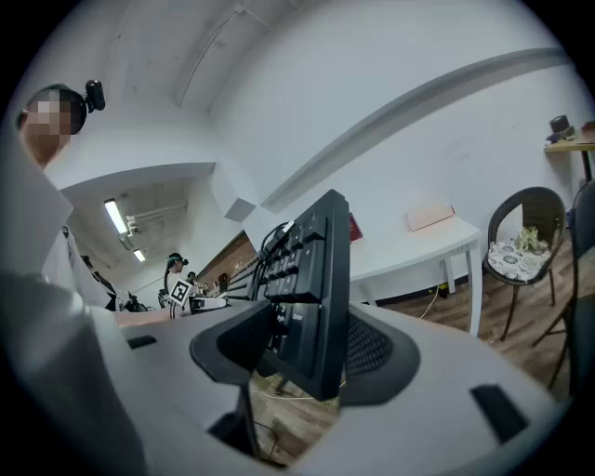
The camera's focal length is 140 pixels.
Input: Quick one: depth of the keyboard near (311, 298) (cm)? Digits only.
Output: 9.7
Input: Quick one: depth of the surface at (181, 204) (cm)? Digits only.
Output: 212.2
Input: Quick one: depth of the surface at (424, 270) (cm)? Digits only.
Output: 70.0
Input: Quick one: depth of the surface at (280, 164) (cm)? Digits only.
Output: 98.6
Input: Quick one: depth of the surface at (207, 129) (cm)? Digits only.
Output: 114.6
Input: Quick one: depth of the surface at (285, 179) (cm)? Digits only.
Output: 101.8
